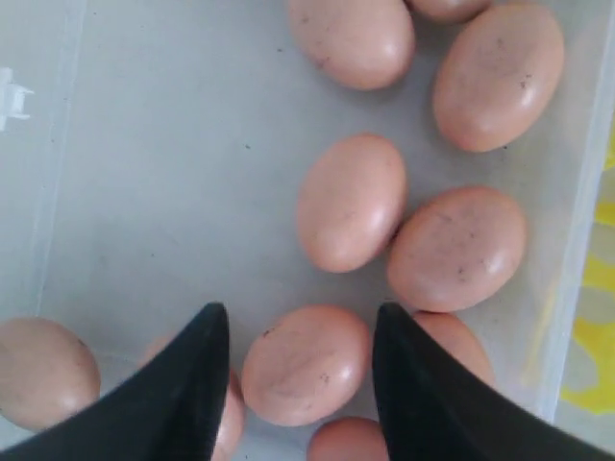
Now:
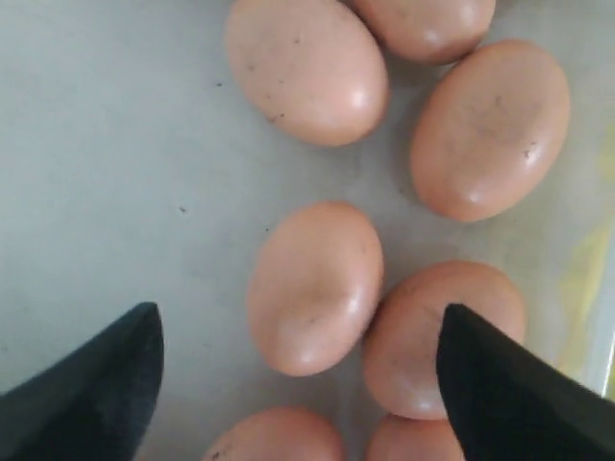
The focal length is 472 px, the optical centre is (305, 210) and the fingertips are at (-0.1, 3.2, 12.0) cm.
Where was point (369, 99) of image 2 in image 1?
[398, 48]
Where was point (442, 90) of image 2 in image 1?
[458, 41]
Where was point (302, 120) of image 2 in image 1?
[343, 62]
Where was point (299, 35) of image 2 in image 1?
out of view
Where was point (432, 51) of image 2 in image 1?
[450, 8]
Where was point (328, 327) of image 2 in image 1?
[360, 230]
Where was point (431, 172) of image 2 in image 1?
[448, 106]
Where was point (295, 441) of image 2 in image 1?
[331, 325]
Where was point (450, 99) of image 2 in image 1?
[463, 45]
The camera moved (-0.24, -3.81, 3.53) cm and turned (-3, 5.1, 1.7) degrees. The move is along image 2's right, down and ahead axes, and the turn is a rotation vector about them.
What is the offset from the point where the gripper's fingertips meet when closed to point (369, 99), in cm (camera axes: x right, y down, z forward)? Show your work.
Match in image 1: (398, 48)
Lens distortion: small
Corrected for the turn = (398, 48) rotated by (3, -5.1, -1.7) degrees = (351, 20)
Disparity in y = 20 − 99 = -79 px
Pixels from centre = 20 − 210 = -190 px
Depth = (focal length × move down − pixels from centre × move ahead) / disparity = (472 × (-3.81) − (-190) × 3.53) / (-79) = (-1798.32 − (-670.7)) / (-79) = -1127.62 / (-79) = 14.3 cm
Right of the camera = (x − centre x) × depth / focal length = (369 − 305) × 14.3 / 472 = 1.9 cm
Down from the camera = (y − centre y) × depth / focal length = (99 − 210) × 14.3 / 472 = -3.4 cm
From the fingertips = (right, down, depth) − fingertips = (1.9, -3.4, 14.3) − (-0.1, 3.2, 12.0) = (2.0, -6.6, 2.3) cm
Would the fingertips close on that exact spot? no
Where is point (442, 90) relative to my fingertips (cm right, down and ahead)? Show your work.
Match in image 1: (458, 41)
Lens distortion: small
Corrected for the turn = (458, 41) rotated by (3, -5.1, -1.7) degrees = (410, 13)
Disparity in y = 13 − 90 = -77 px
Pixels from centre = 13 − 210 = -197 px
Depth = (focal length × move down − pixels from centre × move ahead) / disparity = (472 × (-3.81) − (-197) × 3.53) / (-77) = (-1798.32 − (-695.41)) / (-77) = -1102.91 / (-77) = 14.3 cm
Right of the camera = (x − centre x) × depth / focal length = (442 − 305) × 14.3 / 472 = 4.2 cm
Down from the camera = (y − centre y) × depth / focal length = (90 − 210) × 14.3 / 472 = -3.6 cm
From the fingertips = (right, down, depth) − fingertips = (4.2, -3.6, 14.3) − (-0.1, 3.2, 12.0) = (4.3, -6.8, 2.3) cm
Would the fingertips close on that exact spot? no
